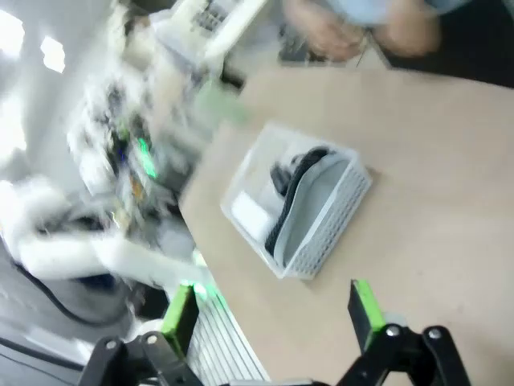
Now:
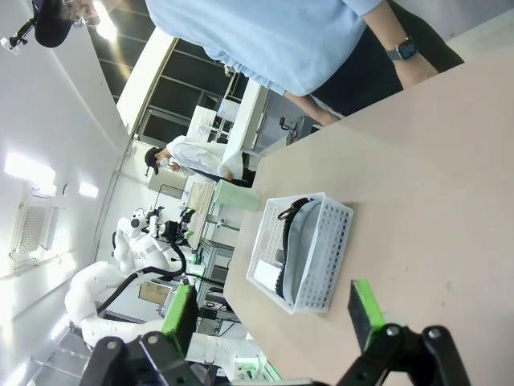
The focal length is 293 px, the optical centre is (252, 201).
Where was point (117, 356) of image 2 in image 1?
on the gripper
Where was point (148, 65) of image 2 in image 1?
out of view
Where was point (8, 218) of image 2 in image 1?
out of view
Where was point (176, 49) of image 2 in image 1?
out of view
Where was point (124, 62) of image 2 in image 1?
out of view
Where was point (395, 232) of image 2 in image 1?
[417, 224]
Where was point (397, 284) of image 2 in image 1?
[404, 281]
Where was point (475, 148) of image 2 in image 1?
out of view
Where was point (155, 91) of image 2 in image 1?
out of view
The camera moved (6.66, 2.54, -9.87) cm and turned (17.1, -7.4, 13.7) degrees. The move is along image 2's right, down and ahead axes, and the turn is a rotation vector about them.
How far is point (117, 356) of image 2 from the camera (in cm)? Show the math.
Same point in image 1: it moves with the camera, so can't triangulate
Estimated depth: about 9.8 cm
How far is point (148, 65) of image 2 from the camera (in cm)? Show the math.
Same point in image 1: out of view, so can't triangulate
Estimated depth: about 450.4 cm
